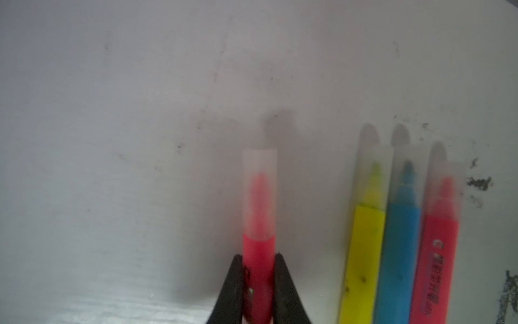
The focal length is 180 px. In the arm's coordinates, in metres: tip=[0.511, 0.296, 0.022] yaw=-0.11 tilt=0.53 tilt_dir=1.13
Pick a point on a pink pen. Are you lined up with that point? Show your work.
Pink pen: pixel (261, 247)
Going straight down, the gripper lands at: (256, 263)
Offset right in the image ≈ -0.001 m
Offset up in the image ≈ 0.014 m
Image right, in the arm's axes = (cos(yaw), sin(yaw)) = (cos(-0.11), sin(-0.11)) = (0.994, -0.110)
Image up, in the arm's axes = (-sin(yaw), cos(yaw)) = (0.110, 0.994)
Move = offset right × image right + offset up × image up = -0.001 × (0.994, -0.110) + 0.014 × (0.110, 0.994) = (0.001, 0.014) m
New position = tip + move = (0.511, 0.296) + (0.001, 0.014) = (0.512, 0.310) m
Length of the move = √(0.001² + 0.014²) = 0.014 m
Lined up (within 0.02 m)? 0.014 < 0.02, so yes
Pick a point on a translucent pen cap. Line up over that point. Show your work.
Translucent pen cap: pixel (375, 161)
Going straight down, the gripper lands at: (256, 263)
Offset right in the image ≈ 0.077 m
Offset up in the image ≈ 0.049 m
Image right, in the arm's axes = (cos(yaw), sin(yaw)) = (cos(-0.11), sin(-0.11)) = (0.994, -0.110)
Image up, in the arm's axes = (-sin(yaw), cos(yaw)) = (0.110, 0.994)
Move = offset right × image right + offset up × image up = 0.077 × (0.994, -0.110) + 0.049 × (0.110, 0.994) = (0.082, 0.040) m
New position = tip + move = (0.511, 0.296) + (0.082, 0.040) = (0.593, 0.336) m
Length of the move = √(0.082² + 0.040²) = 0.091 m
Already lined up (within 0.02 m)? 0.091 ≥ 0.02, so no
